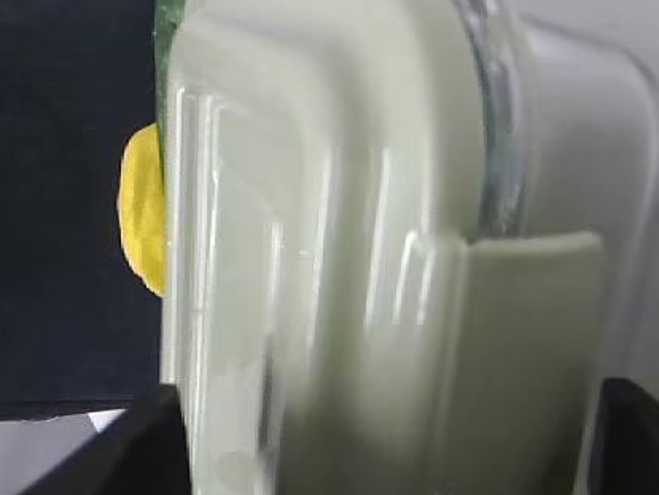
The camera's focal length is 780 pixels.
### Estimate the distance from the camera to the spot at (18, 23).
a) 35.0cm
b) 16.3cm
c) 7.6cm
a

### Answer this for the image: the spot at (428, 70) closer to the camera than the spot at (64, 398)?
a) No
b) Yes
b

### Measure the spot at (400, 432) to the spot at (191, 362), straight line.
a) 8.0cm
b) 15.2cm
a

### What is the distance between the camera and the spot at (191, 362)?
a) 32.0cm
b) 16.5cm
b

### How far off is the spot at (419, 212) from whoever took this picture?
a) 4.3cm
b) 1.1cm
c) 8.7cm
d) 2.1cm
c

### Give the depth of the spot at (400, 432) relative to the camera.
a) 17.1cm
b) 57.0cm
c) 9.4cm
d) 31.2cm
c

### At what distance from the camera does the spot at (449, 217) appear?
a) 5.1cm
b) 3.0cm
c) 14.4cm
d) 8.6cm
d

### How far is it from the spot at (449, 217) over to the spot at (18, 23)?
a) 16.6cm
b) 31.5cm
b

